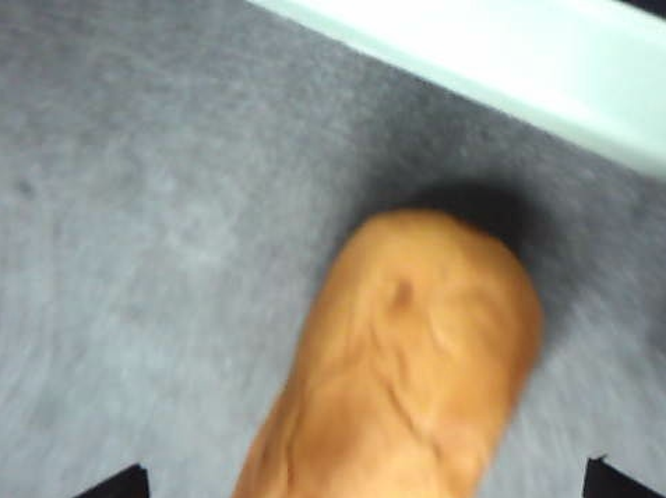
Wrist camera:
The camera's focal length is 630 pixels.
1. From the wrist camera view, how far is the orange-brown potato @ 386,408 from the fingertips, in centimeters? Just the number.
1.7
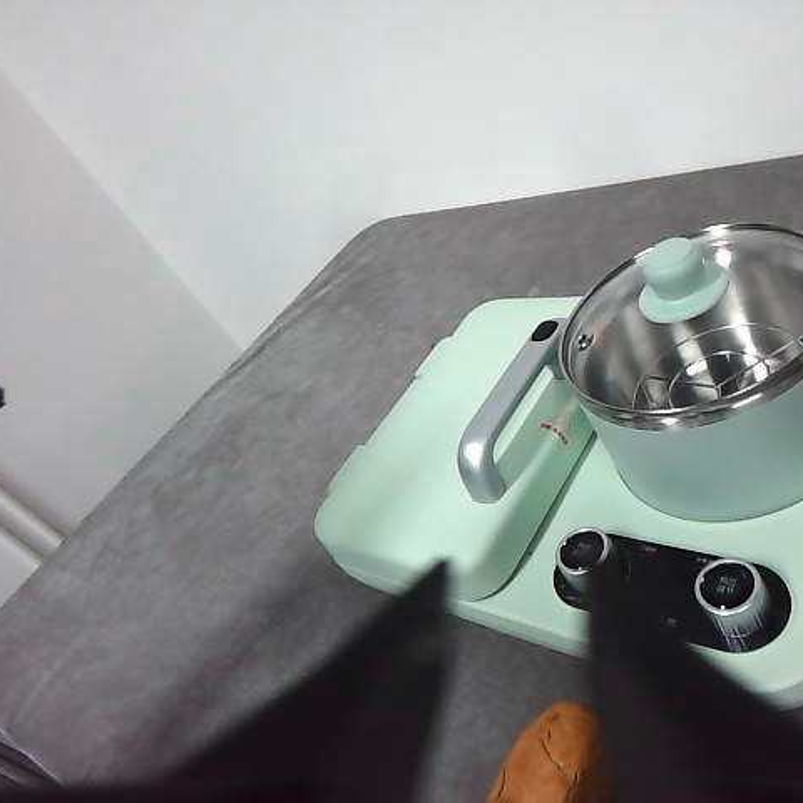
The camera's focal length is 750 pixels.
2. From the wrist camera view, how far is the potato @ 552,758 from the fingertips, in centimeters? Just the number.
29.6
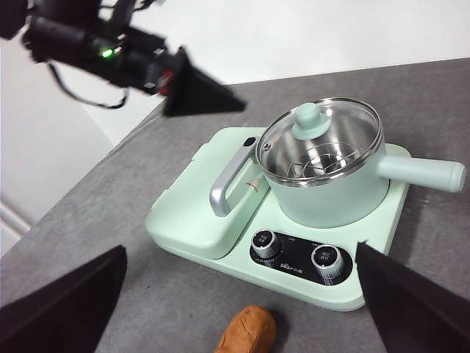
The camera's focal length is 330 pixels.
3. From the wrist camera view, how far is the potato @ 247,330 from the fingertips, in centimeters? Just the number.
29.2
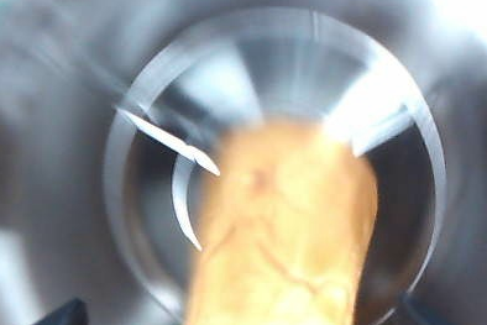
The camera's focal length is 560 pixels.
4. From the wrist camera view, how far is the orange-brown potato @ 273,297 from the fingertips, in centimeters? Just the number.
2.0
